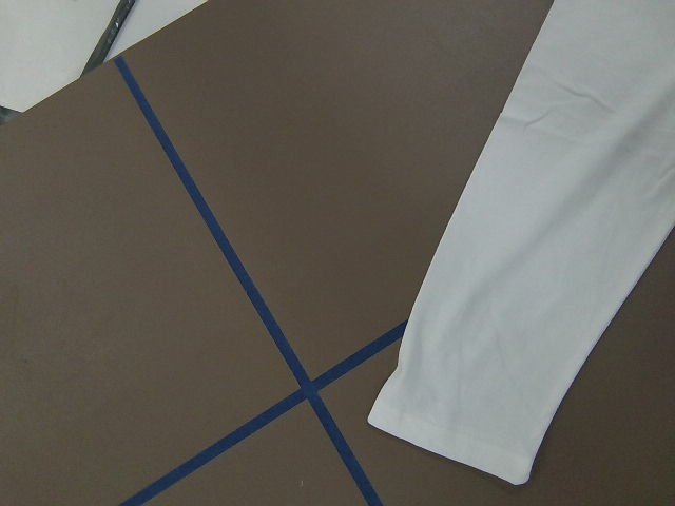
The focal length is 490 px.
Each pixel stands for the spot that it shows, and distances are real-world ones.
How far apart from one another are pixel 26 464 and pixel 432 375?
0.358m

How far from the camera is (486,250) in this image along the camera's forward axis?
425 millimetres

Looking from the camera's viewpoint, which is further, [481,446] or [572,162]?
[572,162]

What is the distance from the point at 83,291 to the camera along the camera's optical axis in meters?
0.456

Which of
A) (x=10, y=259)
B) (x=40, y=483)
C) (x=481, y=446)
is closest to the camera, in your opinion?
(x=481, y=446)

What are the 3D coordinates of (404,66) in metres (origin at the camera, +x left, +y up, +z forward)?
(-0.065, 0.184, 0.477)

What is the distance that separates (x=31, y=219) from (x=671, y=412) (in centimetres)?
59.1

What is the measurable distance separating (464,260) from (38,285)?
39.5cm

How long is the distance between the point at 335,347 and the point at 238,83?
10.99 inches

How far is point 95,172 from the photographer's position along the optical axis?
19.12 inches

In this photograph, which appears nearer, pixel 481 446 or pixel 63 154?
pixel 481 446

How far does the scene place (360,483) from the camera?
392 millimetres

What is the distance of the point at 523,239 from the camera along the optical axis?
1.389ft

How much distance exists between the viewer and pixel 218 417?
0.416 metres

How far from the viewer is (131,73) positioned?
20.04 inches

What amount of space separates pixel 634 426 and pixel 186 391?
36.5 cm

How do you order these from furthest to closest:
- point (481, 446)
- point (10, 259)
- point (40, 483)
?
point (10, 259), point (40, 483), point (481, 446)

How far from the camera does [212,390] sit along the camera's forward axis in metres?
0.422

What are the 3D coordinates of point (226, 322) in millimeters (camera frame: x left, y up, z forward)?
(99, -59, 435)

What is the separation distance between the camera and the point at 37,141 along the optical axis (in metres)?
0.501

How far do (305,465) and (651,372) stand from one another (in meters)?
0.287

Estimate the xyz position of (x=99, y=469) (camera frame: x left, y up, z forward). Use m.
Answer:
(0.202, -0.182, 0.416)

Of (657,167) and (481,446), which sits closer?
(481,446)
